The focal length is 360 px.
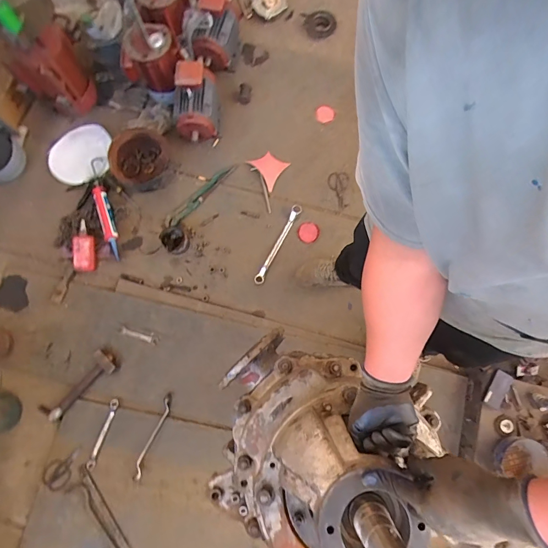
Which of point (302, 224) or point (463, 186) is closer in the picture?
point (463, 186)

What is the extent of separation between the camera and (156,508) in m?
1.29

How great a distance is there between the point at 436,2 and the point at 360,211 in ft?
4.51

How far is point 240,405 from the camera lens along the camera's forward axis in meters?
0.73

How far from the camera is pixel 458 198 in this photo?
0.874 ft

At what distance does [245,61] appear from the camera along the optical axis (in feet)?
5.78

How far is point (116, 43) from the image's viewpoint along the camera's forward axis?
64.74 inches

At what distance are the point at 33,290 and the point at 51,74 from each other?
841mm

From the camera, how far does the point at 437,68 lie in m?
0.20

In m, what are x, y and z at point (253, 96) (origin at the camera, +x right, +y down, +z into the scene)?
(-0.092, -0.838, 1.709)

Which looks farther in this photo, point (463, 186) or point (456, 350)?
point (456, 350)

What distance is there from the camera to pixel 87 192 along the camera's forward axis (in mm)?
1580

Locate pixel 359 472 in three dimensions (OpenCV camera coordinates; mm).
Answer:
(124, 286, 507)

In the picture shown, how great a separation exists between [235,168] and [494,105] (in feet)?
4.86

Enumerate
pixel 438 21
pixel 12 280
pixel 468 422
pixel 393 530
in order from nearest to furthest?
pixel 438 21 < pixel 393 530 < pixel 468 422 < pixel 12 280

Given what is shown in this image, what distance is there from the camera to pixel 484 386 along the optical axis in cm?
129.3

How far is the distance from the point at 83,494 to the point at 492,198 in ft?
5.28

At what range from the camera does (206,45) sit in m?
1.64

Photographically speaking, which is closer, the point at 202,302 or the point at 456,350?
the point at 456,350

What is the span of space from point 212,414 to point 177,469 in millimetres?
231

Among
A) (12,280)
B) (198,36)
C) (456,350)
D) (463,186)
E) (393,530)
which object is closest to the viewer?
(463,186)

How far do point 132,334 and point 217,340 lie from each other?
0.33 m

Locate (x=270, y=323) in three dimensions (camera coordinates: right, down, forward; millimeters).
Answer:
(-13, 199, 1438)
